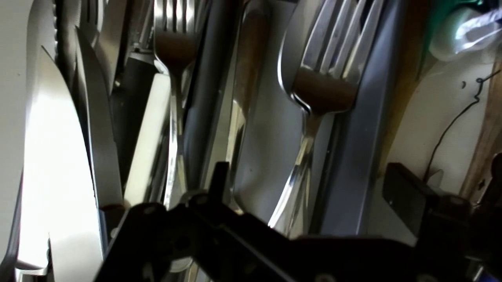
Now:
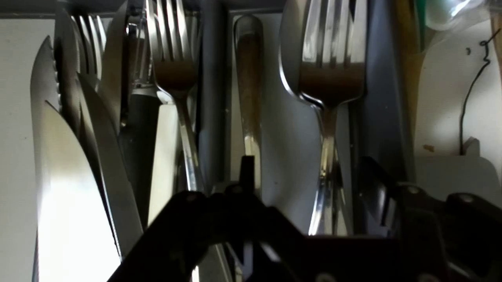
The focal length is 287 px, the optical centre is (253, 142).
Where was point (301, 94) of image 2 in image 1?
[293, 94]
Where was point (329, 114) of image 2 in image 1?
[313, 120]
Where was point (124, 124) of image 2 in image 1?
[117, 83]
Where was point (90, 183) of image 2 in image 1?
[77, 137]
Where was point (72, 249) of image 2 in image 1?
[53, 192]
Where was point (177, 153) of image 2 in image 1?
[164, 124]
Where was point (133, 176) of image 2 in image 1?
[119, 137]
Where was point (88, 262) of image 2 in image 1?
[67, 206]
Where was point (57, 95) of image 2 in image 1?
[54, 42]
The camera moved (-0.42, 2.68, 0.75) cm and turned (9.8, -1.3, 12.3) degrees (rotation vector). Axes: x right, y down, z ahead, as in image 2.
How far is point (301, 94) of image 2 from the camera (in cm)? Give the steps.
Same point in image 1: (293, 94)
Lens distortion: small
With the camera's turn undone = (293, 94) rotated by (-9.8, 1.3, -12.3) degrees = (293, 135)
Disparity in y = 135 - 94 = 41 px
Pixels from centre = 135 - 142 = -7 px
Depth = (focal length · move down - pixels from centre · move ahead) / disparity = (287 · 2.68 - (-7) · 0.75) / 41 = (769.16 - (-5.25)) / 41 = 774.41 / 41 = 18.9 cm
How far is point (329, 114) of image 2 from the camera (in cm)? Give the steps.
Same point in image 1: (313, 120)
Lens distortion: small
With the camera's turn undone = (313, 120) rotated by (-9.8, 1.3, -12.3) degrees = (319, 156)
Disparity in y = 156 - 114 = 42 px
Pixels from centre = 156 - 142 = 14 px
Depth = (focal length · move down - pixels from centre · move ahead) / disparity = (287 · 2.68 - 14 · 0.75) / 42 = (769.16 - 10.5) / 42 = 758.66 / 42 = 18.1 cm
